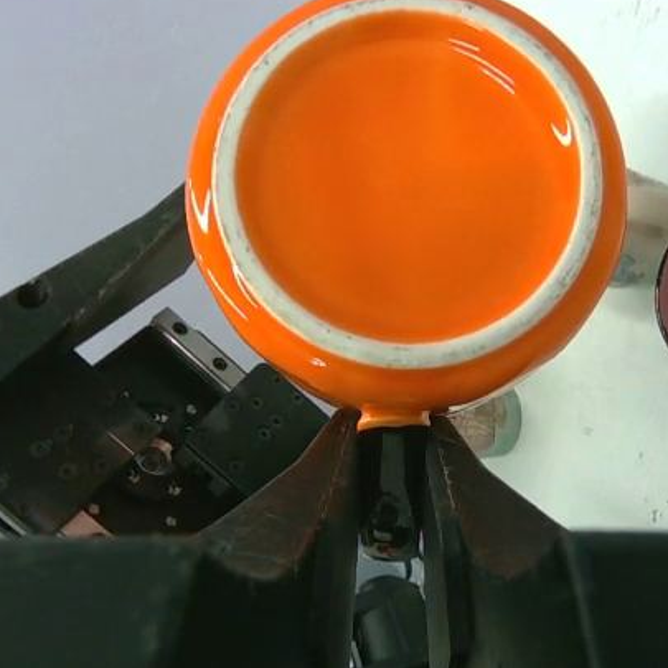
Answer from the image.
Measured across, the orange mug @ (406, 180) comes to 3.2 inches.
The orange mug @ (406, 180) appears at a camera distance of 4.7 inches.
